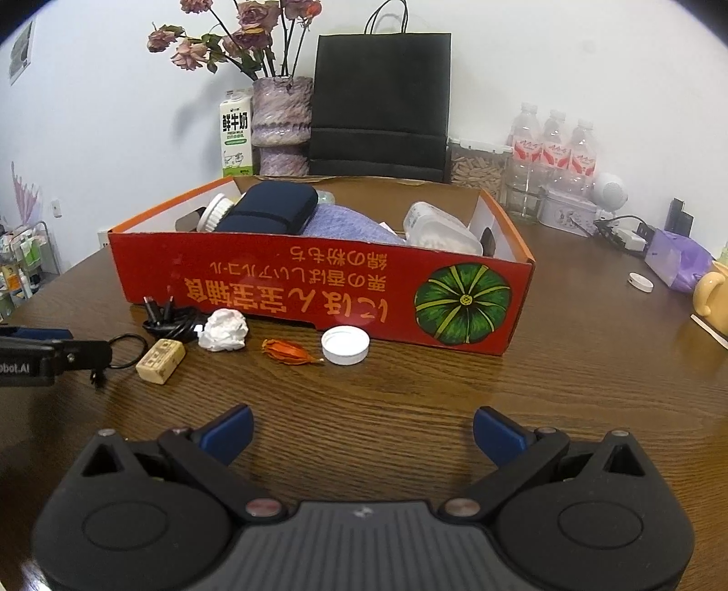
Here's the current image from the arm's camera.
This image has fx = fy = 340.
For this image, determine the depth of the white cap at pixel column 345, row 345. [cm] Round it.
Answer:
21 cm
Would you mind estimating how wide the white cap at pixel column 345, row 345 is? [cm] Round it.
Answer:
3 cm
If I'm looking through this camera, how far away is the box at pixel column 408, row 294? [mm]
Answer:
203 mm
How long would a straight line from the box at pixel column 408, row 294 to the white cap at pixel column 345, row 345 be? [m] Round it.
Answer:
0.05 m
